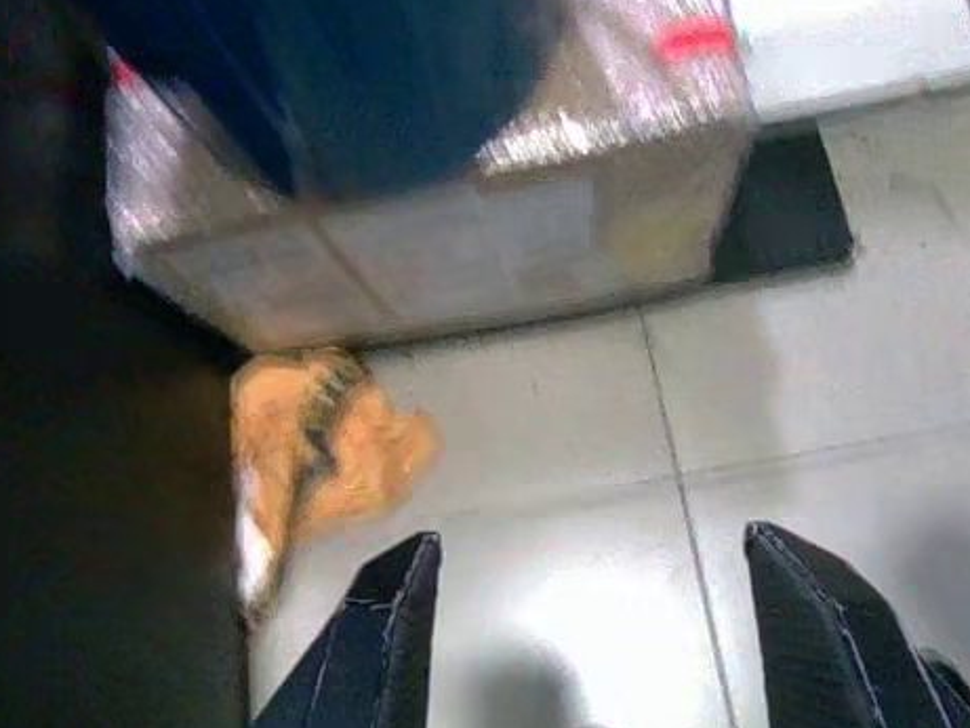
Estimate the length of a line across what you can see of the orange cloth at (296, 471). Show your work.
Physical size ≈ 14.0 cm
Edge pixels: (227, 391), (338, 521)
Apparent size = √((338 − 227)² + (521 − 391)²) = 171 px
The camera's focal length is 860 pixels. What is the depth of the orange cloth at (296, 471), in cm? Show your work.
Distance = focal length × physical size ÷ apparent size = 860 × 14.0 ÷ 171 = 70.4 cm
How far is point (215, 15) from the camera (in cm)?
34.8
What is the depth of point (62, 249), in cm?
48.4
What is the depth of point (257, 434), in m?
0.694
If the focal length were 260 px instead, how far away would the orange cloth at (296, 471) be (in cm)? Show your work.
Distance = focal length × physical size ÷ apparent size = 260 × 14.0 ÷ 171 = 21.3 cm
